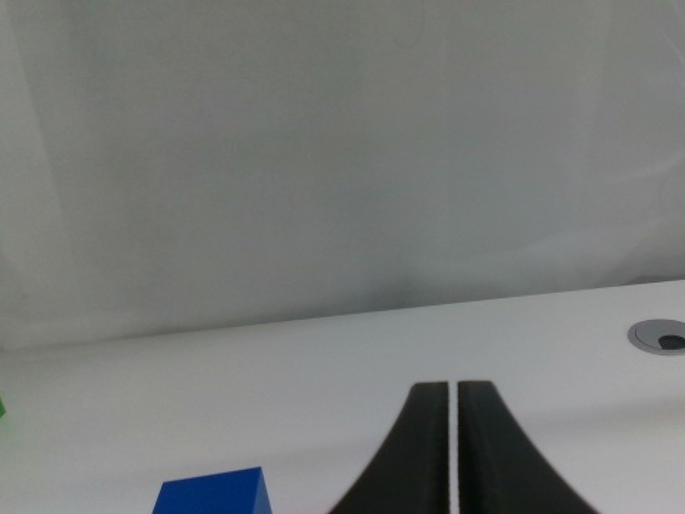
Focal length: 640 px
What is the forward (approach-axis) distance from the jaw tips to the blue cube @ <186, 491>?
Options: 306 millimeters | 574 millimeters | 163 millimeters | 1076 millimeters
163 millimeters
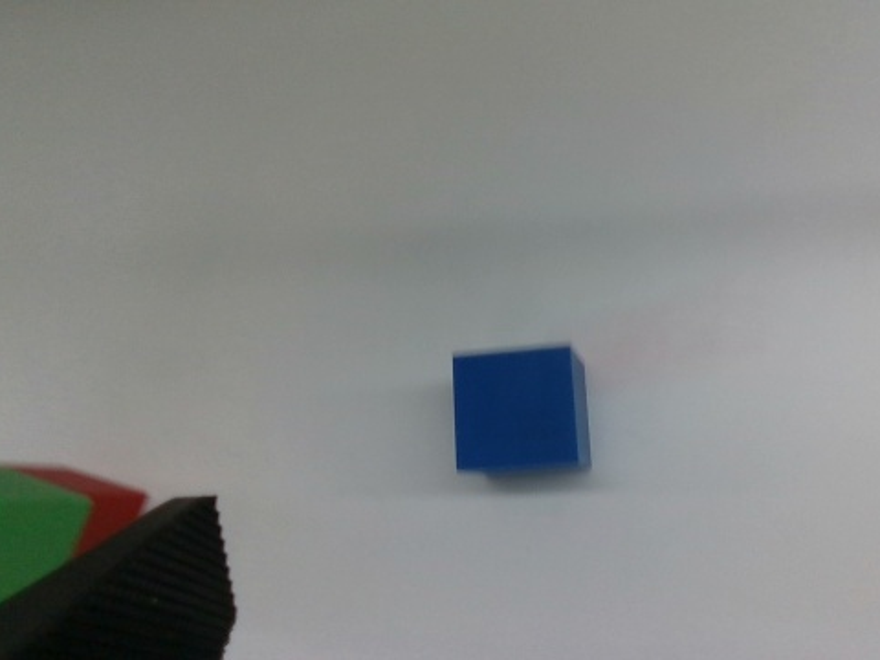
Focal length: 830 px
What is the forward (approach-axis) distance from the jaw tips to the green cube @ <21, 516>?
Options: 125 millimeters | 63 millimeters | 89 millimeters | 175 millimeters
175 millimeters
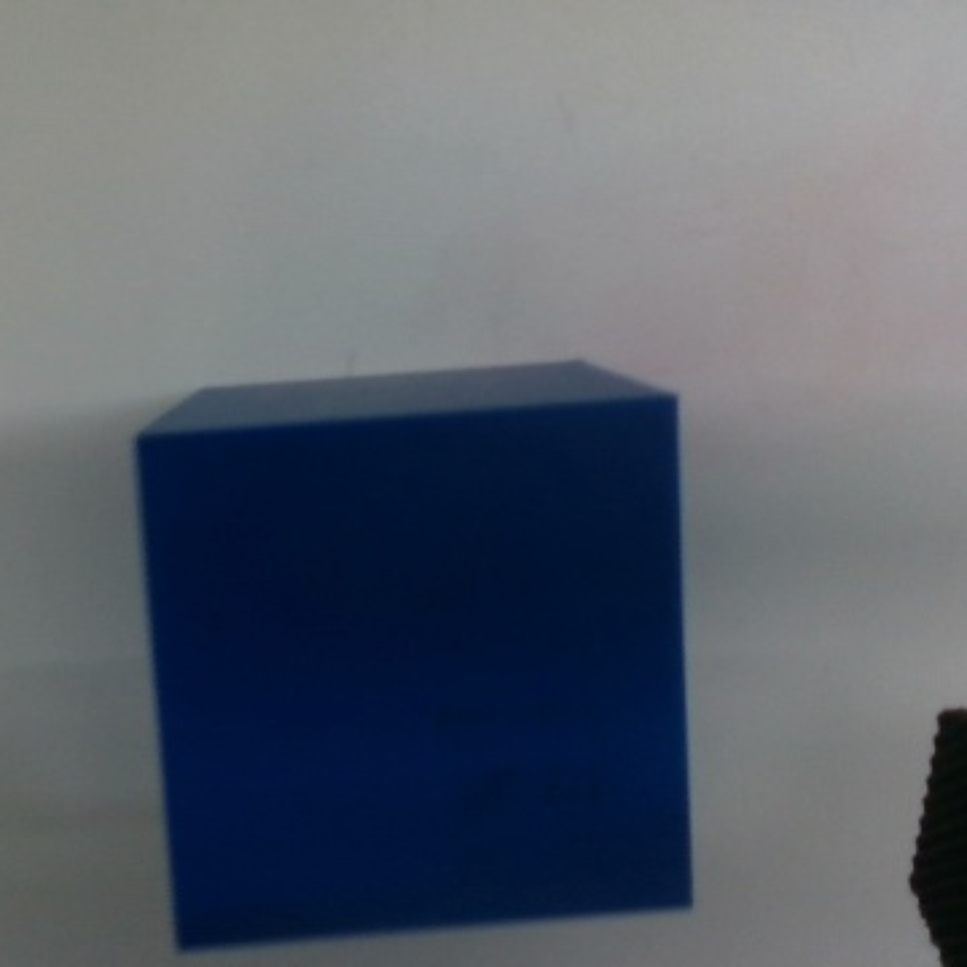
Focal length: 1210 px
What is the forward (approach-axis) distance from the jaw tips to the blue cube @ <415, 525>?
9 millimeters
